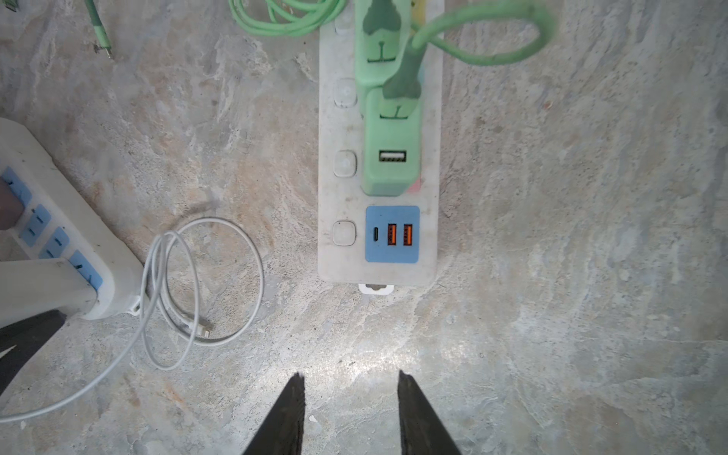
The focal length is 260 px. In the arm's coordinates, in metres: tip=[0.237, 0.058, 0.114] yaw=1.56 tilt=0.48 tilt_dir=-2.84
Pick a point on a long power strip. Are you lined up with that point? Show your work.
Long power strip: pixel (59, 228)
Where the gripper would land: (375, 309)
Offset right in the picture: about -0.270 m
Offset up in the picture: about 0.060 m
Picture right, in the arm's axes = (cos(yaw), sin(yaw)) = (cos(1.56), sin(1.56)) = (0.011, 1.000)
Picture up, in the arm's axes = (-sin(yaw), cos(yaw)) = (-1.000, 0.011)
Move = offset right * picture right + offset up * picture up = -0.270 * (0.011, 1.000) + 0.060 * (-1.000, 0.011) = (-0.063, -0.269) m
Goal = tip + move = (0.237, 0.058) + (-0.063, -0.269) = (0.174, -0.211) m
Distance to move = sqrt((-0.063)^2 + (-0.269)^2) = 0.276 m
Lined up (within 0.02 m)? 0.276 >= 0.02, so no
